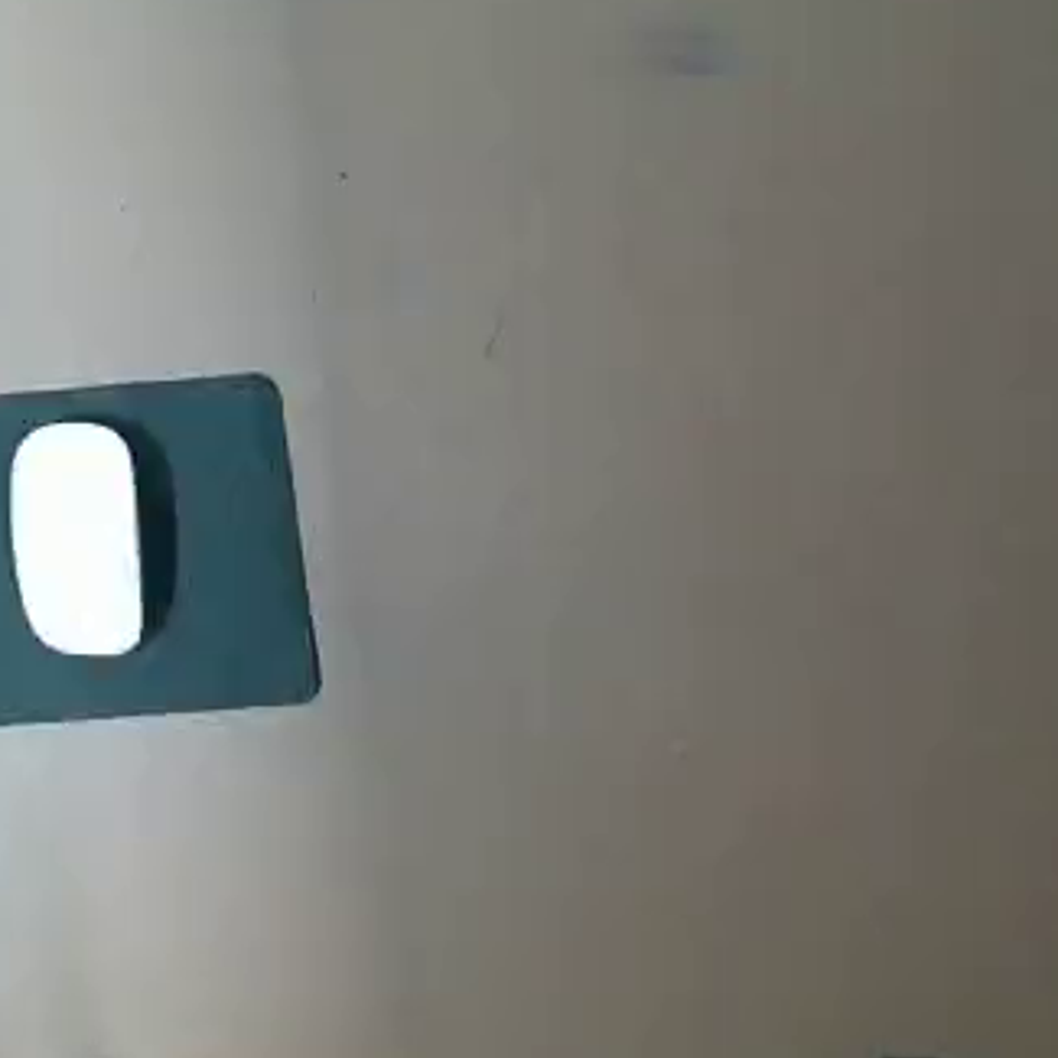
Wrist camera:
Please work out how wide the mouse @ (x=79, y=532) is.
Approx. 6.2 centimetres.
